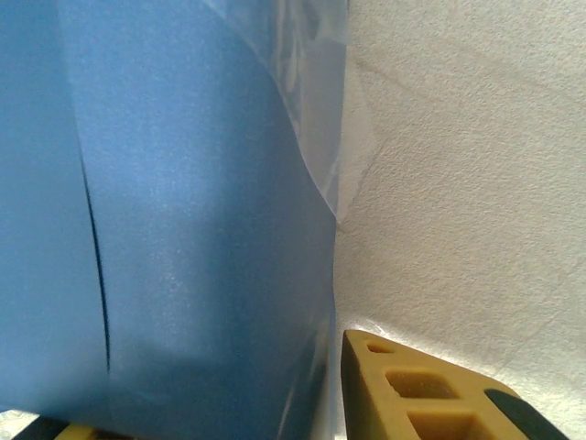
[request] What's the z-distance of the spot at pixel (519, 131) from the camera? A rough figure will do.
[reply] 9 centimetres
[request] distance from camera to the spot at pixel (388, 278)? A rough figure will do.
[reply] 11 centimetres
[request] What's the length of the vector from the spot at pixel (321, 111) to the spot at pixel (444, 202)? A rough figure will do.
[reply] 4 centimetres
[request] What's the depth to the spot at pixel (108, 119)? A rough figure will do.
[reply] 5 centimetres
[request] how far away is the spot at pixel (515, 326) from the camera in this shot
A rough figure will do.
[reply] 10 centimetres
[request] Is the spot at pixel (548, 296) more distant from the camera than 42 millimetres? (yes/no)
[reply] Yes
